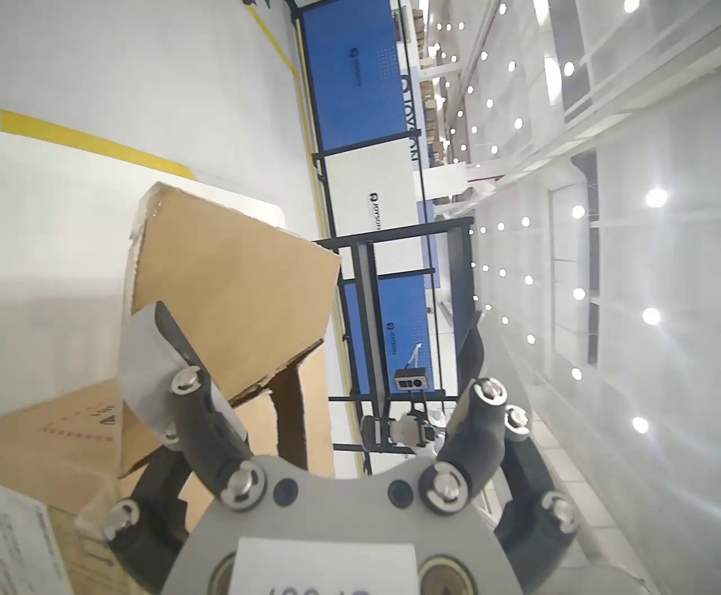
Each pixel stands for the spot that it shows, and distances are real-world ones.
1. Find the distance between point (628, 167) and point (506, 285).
They're about 2.79 m apart.
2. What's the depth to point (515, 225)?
That's 5.26 m.
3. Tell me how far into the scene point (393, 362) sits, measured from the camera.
About 3.18 m.
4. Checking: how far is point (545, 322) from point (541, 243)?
Somewhere around 1.44 m.
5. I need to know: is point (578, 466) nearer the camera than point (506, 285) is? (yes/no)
Yes.
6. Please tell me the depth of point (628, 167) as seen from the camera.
The camera is 3.31 m from point (628, 167).
